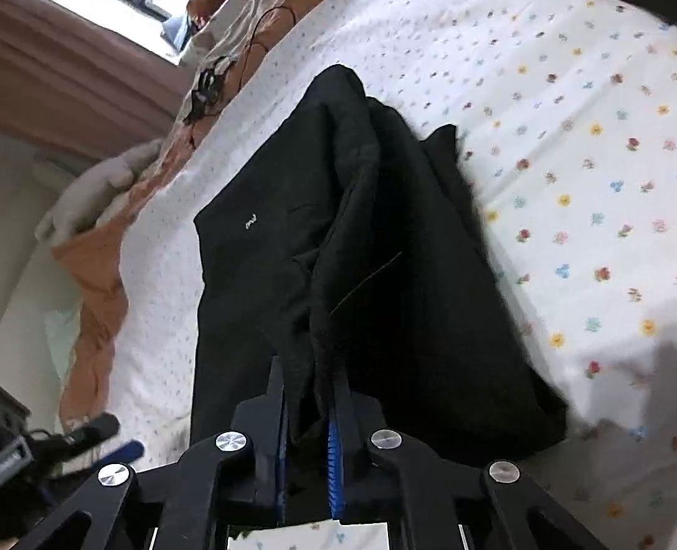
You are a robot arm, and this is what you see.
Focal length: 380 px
Q: How far off is point <407, 55> from point <463, 339> in cm?
A: roughly 32.2 cm
Q: What's the range from the camera to point <577, 240> in cm?
A: roughly 16.0 cm
Q: Point <18, 359> is how far from the camera in cm?
A: roughly 100.1 cm
Q: Verify: point <619, 175> has smaller depth from the camera than point <235, 77>. Return a boolean.
A: true
Q: Hey, which is nearer the camera, point <407, 55> or point <42, 114>?
A: point <407, 55>
